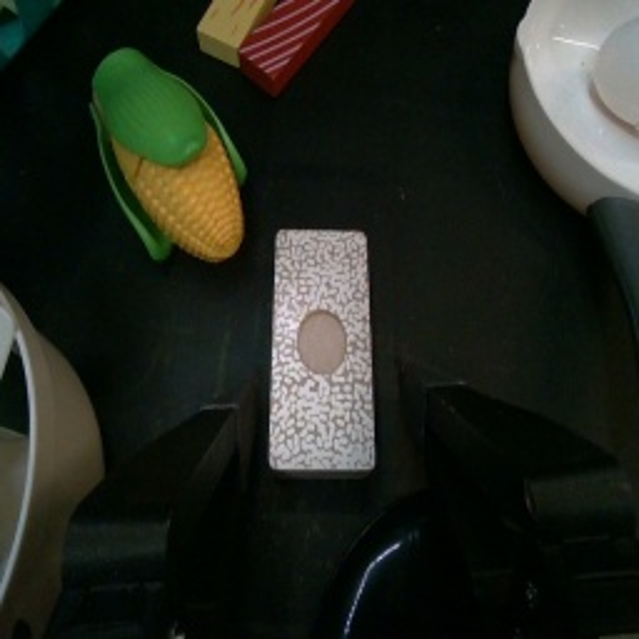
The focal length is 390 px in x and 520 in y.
I need the width of the grey speckled slab. Tell me briefly.
Roughly 3.4 cm.
What's nearer the camera in this picture, the white bowl or the grey speckled slab? Answer in a sentence.
The grey speckled slab is closer.
between the counter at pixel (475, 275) and the corn cob which is further from camera
Tell me briefly.
Probably the counter.
